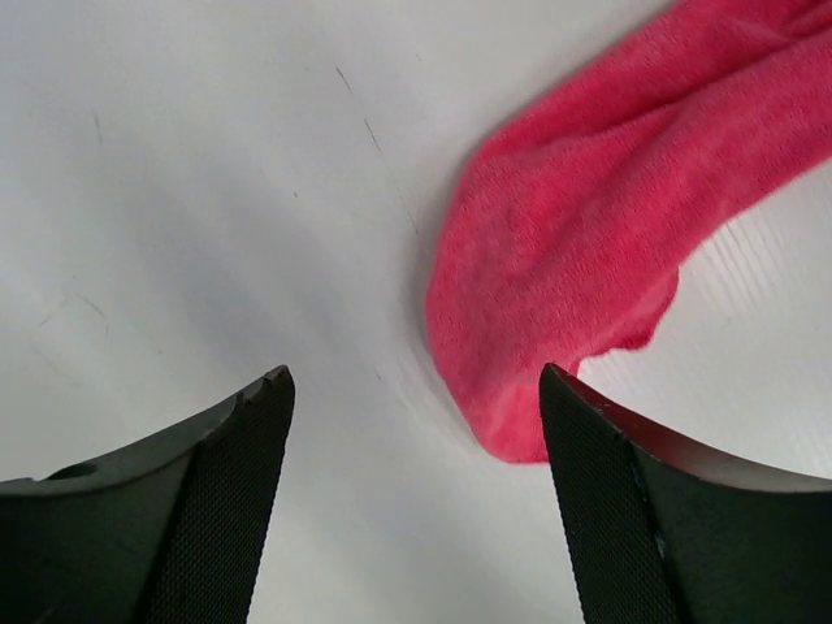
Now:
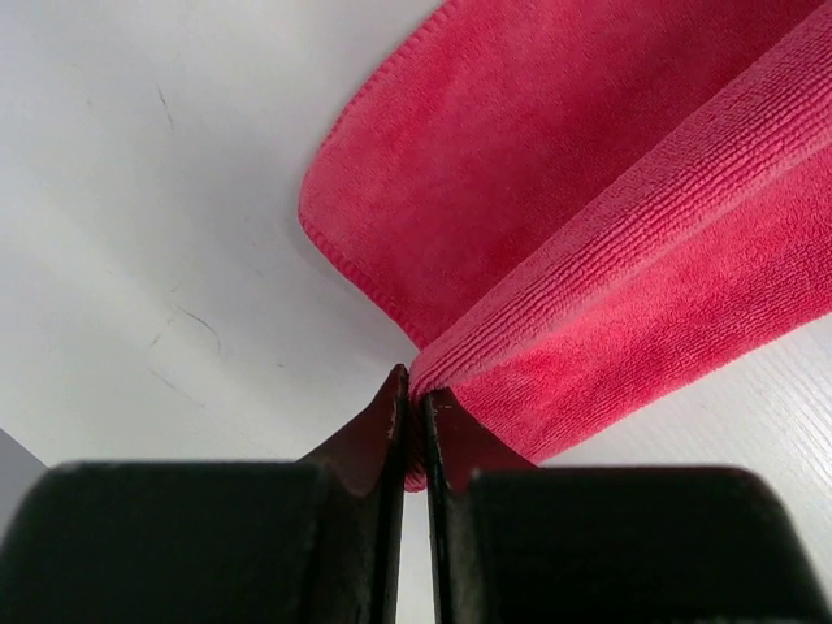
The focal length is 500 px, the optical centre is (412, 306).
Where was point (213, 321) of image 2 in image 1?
[103, 312]
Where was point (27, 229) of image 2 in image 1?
out of view
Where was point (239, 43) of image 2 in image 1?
[167, 95]
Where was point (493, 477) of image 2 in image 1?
on the gripper
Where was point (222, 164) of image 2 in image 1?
[136, 182]
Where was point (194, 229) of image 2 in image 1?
[100, 231]
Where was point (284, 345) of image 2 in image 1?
[165, 339]
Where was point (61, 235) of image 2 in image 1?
out of view
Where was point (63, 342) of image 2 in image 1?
out of view
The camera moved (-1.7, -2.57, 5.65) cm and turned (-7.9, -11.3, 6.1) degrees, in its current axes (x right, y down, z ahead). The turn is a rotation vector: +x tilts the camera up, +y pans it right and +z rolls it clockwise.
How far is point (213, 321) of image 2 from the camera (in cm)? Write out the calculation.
Same point in image 1: (103, 312)
Lens distortion: small
Without the rotation = (103, 312) rotated by (7.9, 11.3, -6.1) degrees = (224, 270)
Disparity in y = 270 - 321 = -51 px
Pixels from centre = 270 - 306 = -36 px
Depth = (focal length * move down - pixels from centre * move ahead) / disparity = (500 * (-2.57) - (-36) * 5.65) / (-51) = (-1285 - (-203.4)) / (-51) = -1081.6 / (-51) = 21.2 cm
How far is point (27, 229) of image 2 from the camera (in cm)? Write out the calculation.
Same point in image 1: out of view, so can't triangulate
Depth by eye ~ 21.4 cm
